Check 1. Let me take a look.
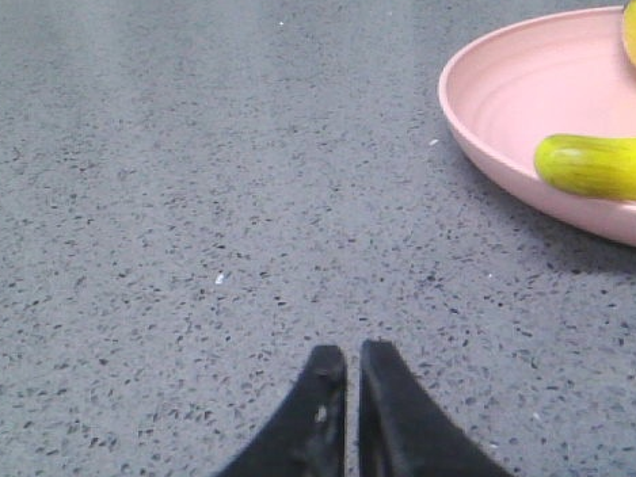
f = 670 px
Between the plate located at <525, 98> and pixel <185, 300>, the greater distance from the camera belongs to the plate located at <525, 98>.
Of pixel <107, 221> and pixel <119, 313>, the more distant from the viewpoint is pixel <107, 221>.
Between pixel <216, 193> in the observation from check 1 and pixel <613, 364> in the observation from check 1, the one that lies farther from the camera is pixel <216, 193> in the observation from check 1.
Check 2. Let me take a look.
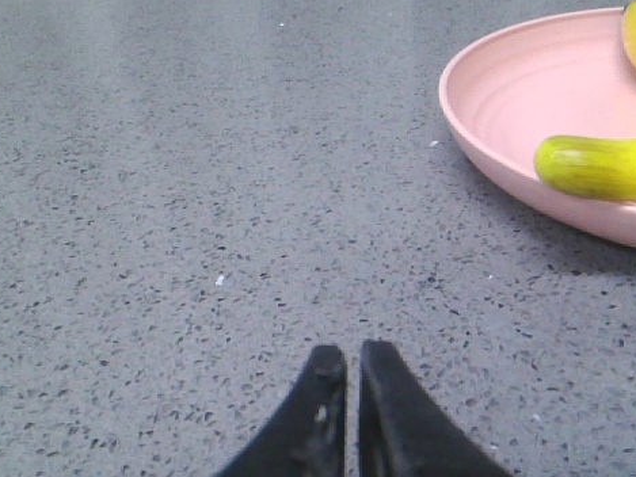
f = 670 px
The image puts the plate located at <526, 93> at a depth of 30.9 cm.
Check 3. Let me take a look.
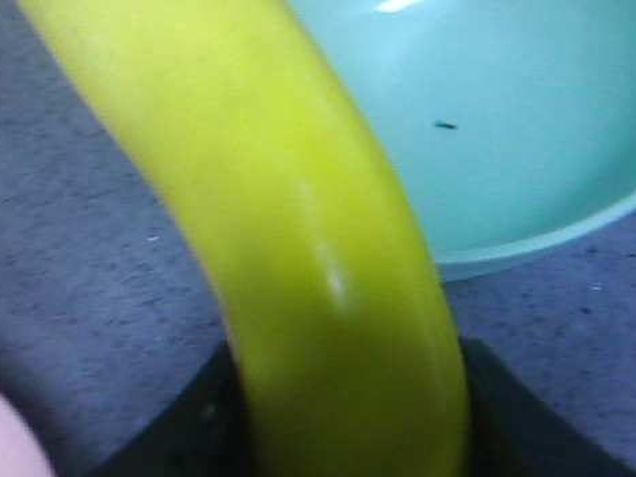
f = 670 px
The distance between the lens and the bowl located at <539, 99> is 27.5 cm.
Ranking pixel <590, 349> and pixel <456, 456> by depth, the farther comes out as pixel <590, 349>.
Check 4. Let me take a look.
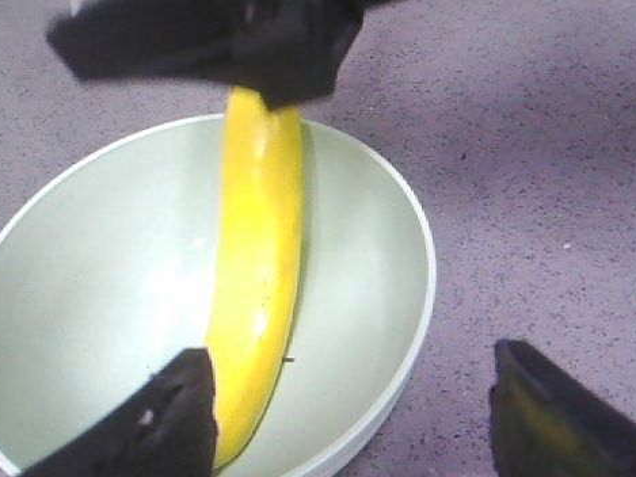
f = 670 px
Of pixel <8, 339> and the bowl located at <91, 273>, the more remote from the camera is the bowl located at <91, 273>.
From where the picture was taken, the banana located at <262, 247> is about 31.7 cm away.
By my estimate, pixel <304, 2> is 18.4 cm from the camera.
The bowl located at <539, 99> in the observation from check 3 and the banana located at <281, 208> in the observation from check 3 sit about 21.4 cm from each other.
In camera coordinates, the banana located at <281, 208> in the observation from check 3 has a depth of 9.1 cm.
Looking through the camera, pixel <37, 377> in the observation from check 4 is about 29.9 cm away.
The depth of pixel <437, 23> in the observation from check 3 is 29.8 cm.
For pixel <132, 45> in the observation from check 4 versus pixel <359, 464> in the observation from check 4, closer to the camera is pixel <132, 45> in the observation from check 4.
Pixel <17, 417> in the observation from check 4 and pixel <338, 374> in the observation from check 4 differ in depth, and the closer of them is pixel <17, 417> in the observation from check 4.
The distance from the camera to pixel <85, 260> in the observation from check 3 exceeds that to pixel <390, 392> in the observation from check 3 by 17.7 cm.
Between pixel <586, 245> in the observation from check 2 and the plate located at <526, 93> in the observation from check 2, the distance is 11.4 cm.
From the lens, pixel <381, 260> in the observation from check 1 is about 22.1 cm away.
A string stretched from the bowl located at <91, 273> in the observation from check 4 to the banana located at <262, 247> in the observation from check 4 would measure 9.3 cm.
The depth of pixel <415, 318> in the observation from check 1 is 19.7 cm.
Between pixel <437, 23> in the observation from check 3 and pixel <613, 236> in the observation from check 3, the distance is 12.0 cm.
